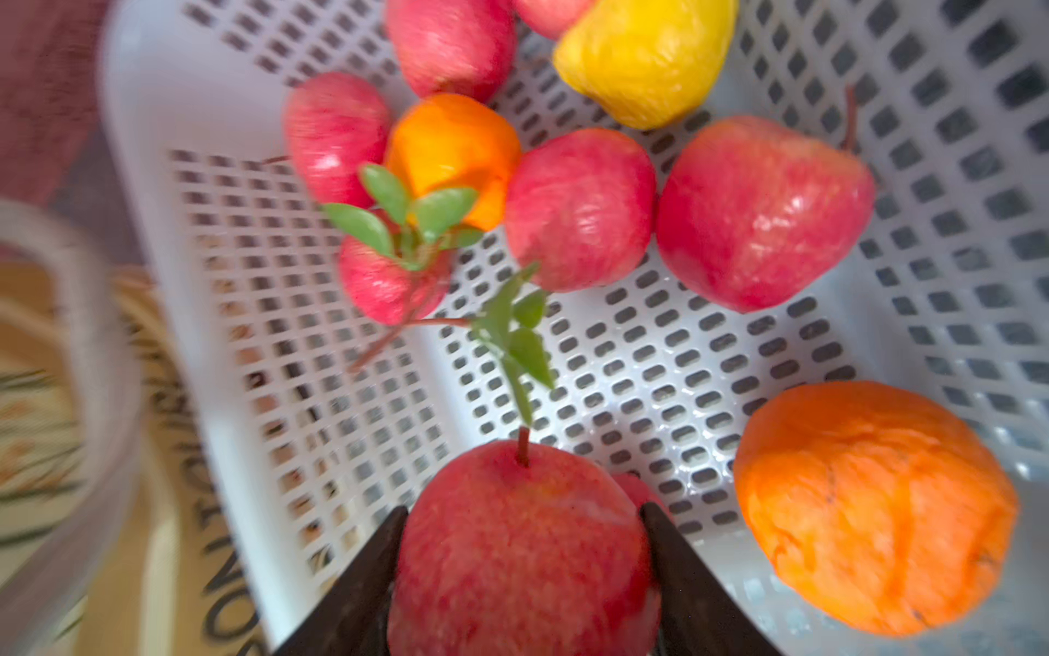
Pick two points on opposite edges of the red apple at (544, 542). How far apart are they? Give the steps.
True span: about 5.1 cm
Opposite edges: (401, 542), (648, 542)
Apparent span = 648 - 401 = 247 px
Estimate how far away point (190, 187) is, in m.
0.163
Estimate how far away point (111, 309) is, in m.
0.142
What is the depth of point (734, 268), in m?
0.111
